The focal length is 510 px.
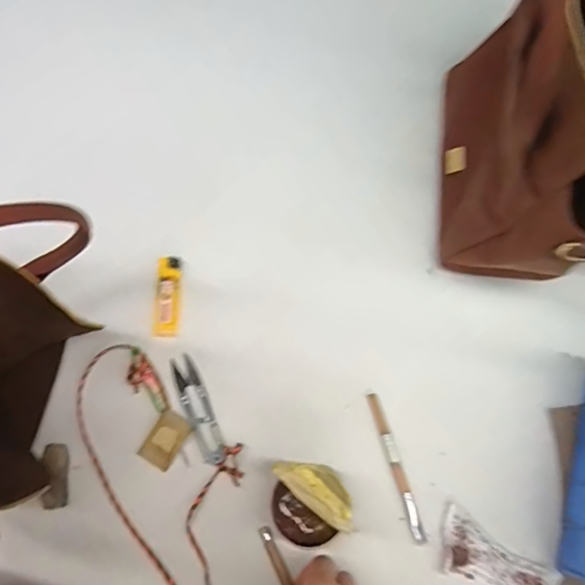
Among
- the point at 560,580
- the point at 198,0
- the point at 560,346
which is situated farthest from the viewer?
the point at 198,0

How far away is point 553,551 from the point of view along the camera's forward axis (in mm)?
439

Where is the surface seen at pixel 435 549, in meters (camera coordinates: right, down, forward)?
(0.120, 0.216, 0.432)

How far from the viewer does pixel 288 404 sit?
476 mm

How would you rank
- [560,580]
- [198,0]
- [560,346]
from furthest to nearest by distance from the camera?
1. [198,0]
2. [560,346]
3. [560,580]

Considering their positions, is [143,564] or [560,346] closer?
[143,564]

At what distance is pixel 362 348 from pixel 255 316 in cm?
11.1

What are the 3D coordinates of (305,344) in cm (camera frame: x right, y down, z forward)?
(1.2, 5.1, 51.0)

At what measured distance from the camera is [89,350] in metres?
0.473

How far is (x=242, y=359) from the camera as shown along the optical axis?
1.618ft

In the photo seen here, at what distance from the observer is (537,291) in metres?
0.530

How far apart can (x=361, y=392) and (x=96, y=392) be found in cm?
24.3

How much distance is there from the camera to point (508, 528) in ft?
1.452

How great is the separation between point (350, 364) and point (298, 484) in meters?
0.146

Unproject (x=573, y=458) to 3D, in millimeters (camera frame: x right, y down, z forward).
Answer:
(250, 148, 457)

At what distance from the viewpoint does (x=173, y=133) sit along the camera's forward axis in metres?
0.913

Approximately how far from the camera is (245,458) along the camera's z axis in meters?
0.449

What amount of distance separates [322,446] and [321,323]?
124 mm

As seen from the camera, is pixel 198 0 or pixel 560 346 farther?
pixel 198 0

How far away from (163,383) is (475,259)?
1.003 feet

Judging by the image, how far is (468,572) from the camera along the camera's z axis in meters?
0.425

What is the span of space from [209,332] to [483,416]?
0.271 m

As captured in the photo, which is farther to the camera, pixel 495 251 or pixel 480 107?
pixel 480 107
